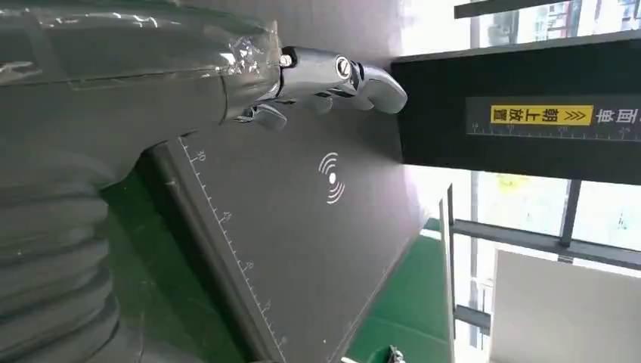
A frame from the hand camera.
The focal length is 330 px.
more distant of the spot at pixel (146,163) / the spot at pixel (188,345): spot at pixel (188,345)
depth of the spot at pixel (135,321) (centimeters): 18.2
the spot at pixel (188,345) to the spot at pixel (135,321) dist (centimeters): 4.5
